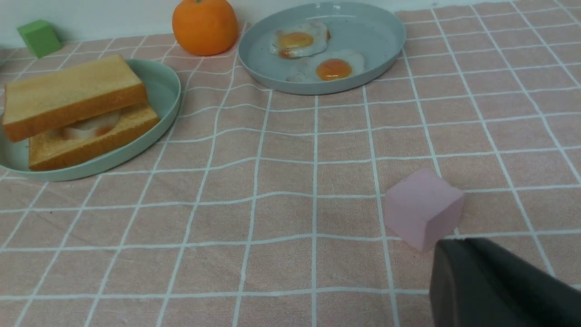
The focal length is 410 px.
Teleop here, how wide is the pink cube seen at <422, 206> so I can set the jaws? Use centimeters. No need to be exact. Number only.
5

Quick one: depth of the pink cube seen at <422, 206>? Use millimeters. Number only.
251

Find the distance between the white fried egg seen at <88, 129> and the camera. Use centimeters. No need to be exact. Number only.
37

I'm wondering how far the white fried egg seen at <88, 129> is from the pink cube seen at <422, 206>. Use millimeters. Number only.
299

